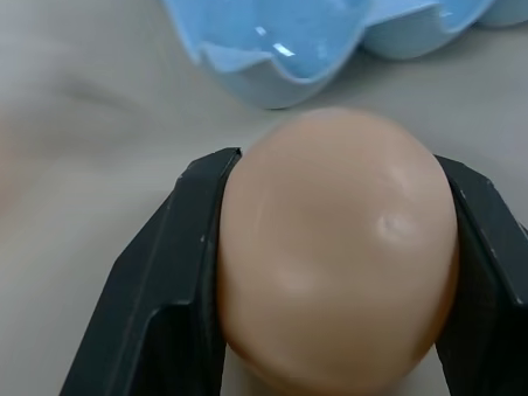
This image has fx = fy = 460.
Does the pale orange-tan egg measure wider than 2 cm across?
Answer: yes
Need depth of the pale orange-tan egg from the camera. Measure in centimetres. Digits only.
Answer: 6.4
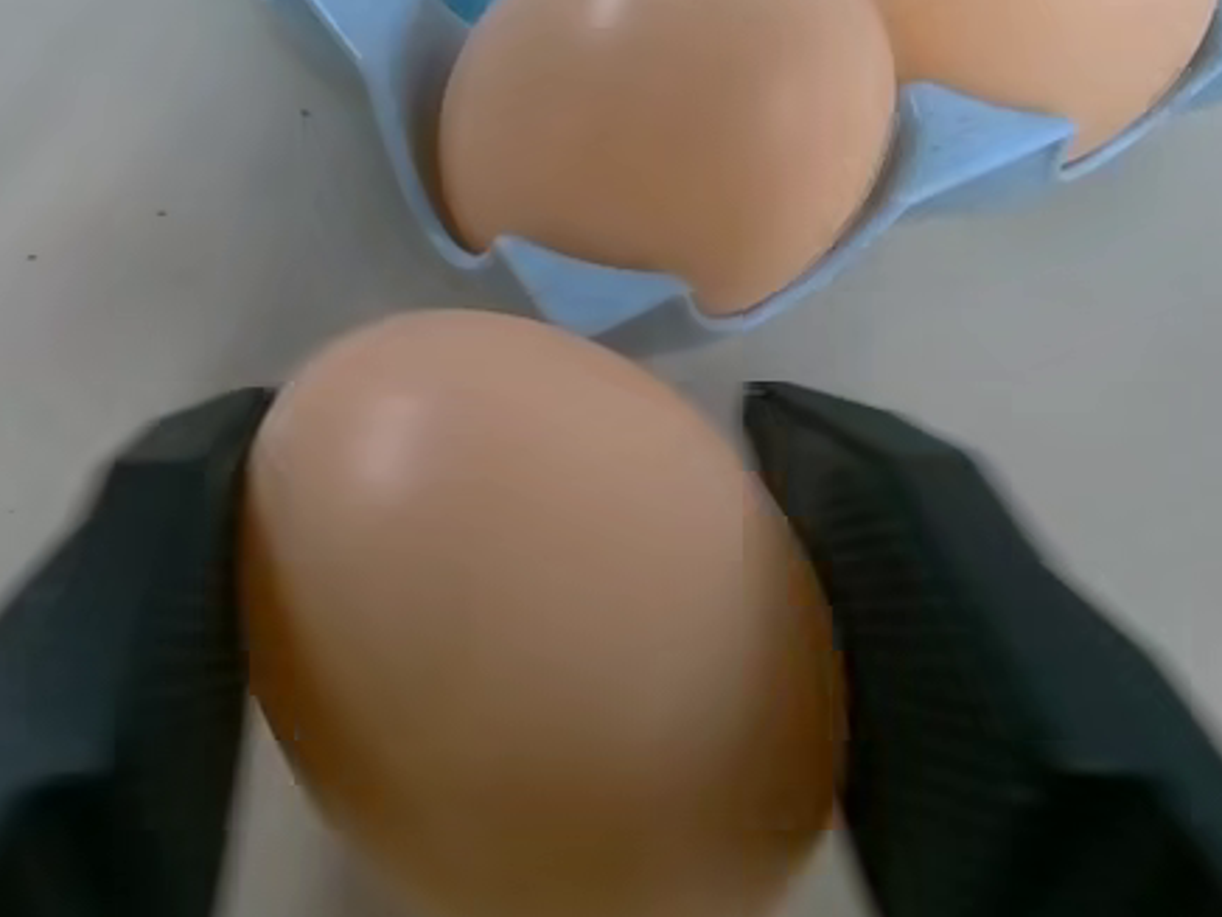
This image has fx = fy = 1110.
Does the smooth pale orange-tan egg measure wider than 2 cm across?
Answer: yes
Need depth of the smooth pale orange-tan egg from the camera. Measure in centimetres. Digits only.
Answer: 7.0
